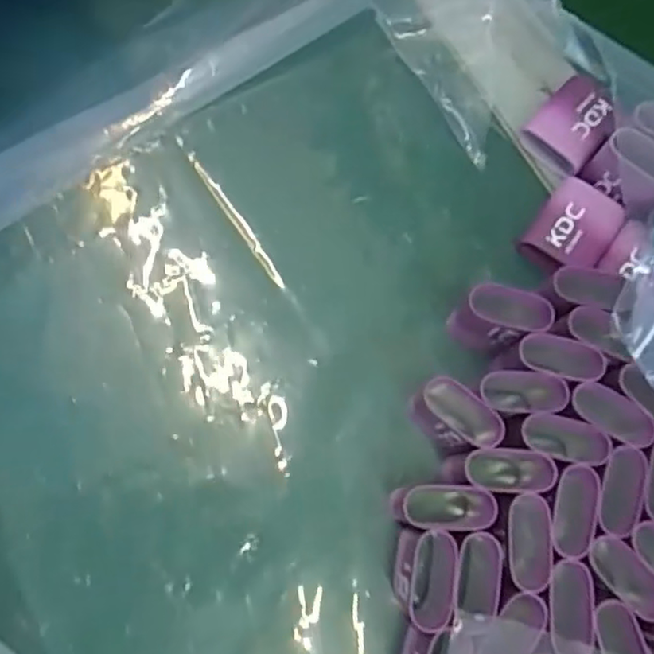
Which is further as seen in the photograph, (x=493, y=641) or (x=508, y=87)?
(x=508, y=87)

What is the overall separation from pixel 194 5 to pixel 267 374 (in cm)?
18.9

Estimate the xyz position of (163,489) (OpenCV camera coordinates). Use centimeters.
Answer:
(-7.1, 7.1, 27.4)

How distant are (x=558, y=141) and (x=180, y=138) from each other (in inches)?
7.19

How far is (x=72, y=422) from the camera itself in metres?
0.277

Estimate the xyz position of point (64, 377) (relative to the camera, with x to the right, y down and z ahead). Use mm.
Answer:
(-118, 23, 285)

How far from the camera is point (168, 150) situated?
1.007 feet

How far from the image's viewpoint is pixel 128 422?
0.918 feet

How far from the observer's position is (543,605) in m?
0.228

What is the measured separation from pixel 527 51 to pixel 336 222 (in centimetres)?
13.1

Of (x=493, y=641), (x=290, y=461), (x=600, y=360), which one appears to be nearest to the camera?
(x=493, y=641)

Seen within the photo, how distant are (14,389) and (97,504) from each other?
0.064m

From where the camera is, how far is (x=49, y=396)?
0.280 m

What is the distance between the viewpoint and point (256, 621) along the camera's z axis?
26.5 cm

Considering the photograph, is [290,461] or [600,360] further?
[290,461]

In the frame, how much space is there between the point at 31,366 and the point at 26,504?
0.060 m

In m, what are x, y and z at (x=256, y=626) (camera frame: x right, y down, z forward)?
(-0.029, 0.125, 0.265)

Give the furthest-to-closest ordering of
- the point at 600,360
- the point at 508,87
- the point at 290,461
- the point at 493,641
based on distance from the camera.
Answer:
the point at 508,87, the point at 290,461, the point at 600,360, the point at 493,641

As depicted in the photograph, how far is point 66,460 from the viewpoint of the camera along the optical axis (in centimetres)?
27.2

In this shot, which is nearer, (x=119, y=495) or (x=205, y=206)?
(x=119, y=495)

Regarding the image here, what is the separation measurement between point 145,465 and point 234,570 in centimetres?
5.9

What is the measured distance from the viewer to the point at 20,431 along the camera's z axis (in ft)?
0.903

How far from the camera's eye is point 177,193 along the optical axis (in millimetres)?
303
